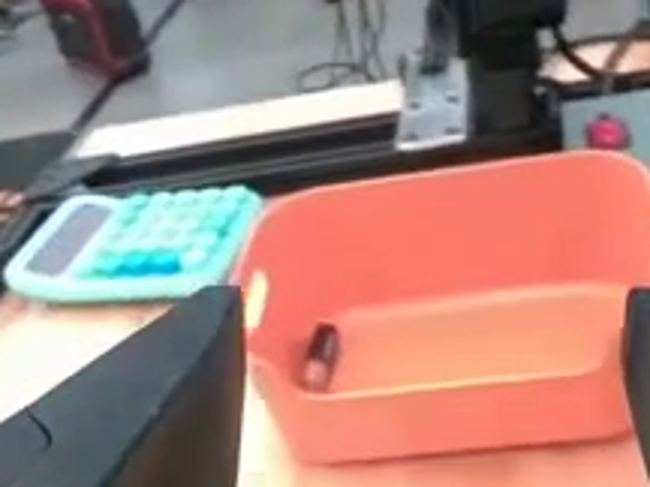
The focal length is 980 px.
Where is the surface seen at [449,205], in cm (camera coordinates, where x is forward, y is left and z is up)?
(52.3, -6.8, 2.1)

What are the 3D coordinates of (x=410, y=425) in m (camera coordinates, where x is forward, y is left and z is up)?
(0.444, -0.039, -0.081)

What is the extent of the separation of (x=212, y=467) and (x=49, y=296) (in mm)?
582

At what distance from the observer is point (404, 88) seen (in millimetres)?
776

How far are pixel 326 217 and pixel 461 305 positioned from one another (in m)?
0.09

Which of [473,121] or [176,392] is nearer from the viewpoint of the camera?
[176,392]

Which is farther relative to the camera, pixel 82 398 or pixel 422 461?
pixel 422 461

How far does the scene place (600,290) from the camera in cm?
52.3

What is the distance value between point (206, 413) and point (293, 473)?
40.3 cm

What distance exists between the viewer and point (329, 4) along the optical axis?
365.9cm

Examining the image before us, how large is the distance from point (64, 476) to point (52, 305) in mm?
620

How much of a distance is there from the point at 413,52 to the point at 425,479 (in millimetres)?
468

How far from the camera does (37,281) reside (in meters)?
0.65

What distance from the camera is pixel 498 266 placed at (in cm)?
53.8

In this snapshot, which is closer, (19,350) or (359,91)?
(19,350)

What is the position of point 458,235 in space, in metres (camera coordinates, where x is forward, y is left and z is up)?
(0.532, -0.074, 0.005)

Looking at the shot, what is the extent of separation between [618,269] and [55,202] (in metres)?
0.44

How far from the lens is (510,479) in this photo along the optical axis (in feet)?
1.44

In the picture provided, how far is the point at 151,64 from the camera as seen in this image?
354.8 centimetres

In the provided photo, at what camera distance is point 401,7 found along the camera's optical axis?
11.389 feet

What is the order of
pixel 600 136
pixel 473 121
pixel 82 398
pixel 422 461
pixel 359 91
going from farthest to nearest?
pixel 359 91 → pixel 473 121 → pixel 600 136 → pixel 422 461 → pixel 82 398

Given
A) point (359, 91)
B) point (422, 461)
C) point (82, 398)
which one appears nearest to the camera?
point (82, 398)

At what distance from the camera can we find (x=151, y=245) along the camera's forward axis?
0.65 m
